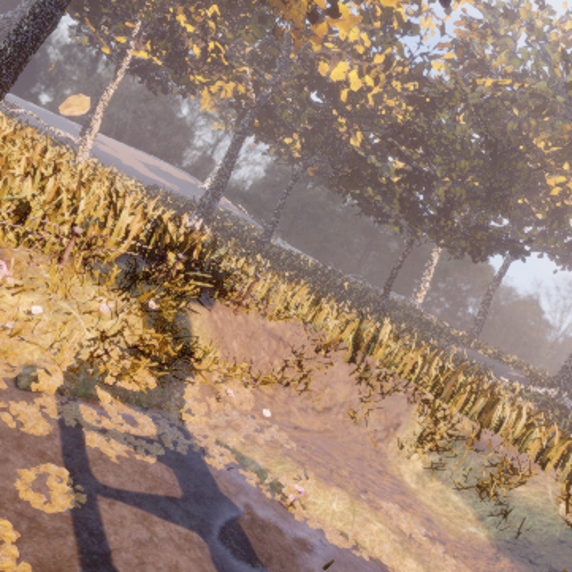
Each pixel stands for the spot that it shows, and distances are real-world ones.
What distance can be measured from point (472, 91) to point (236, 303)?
112ft

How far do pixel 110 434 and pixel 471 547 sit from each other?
6373 millimetres

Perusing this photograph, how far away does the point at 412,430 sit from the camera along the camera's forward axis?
11.7 meters

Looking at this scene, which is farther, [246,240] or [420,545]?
[246,240]

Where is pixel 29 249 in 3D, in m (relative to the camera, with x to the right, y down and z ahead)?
(-4.04, -0.58, 7.80)

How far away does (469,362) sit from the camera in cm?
3410

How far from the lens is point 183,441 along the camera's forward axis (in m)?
7.27

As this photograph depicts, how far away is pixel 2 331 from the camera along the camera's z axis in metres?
6.85

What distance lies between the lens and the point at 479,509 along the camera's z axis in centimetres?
998

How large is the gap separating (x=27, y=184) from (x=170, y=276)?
11.0ft

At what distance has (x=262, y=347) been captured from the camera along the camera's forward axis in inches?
444

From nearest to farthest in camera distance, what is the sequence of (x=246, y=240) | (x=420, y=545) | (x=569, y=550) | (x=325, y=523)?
(x=325, y=523), (x=420, y=545), (x=569, y=550), (x=246, y=240)

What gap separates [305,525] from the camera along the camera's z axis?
6.94m

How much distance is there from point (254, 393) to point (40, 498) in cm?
597

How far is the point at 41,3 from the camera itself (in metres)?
16.9

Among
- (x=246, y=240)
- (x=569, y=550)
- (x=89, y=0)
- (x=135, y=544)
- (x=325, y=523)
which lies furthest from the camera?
(x=246, y=240)

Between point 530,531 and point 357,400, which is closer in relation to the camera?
point 530,531

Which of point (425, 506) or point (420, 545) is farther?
point (425, 506)

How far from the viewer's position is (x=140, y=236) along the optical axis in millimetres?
11544

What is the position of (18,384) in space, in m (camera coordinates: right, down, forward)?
(-3.33, 1.21, 6.25)

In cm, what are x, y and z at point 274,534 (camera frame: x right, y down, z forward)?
(-14, 299, 627)

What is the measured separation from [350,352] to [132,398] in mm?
6916

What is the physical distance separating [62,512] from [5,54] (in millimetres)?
17360
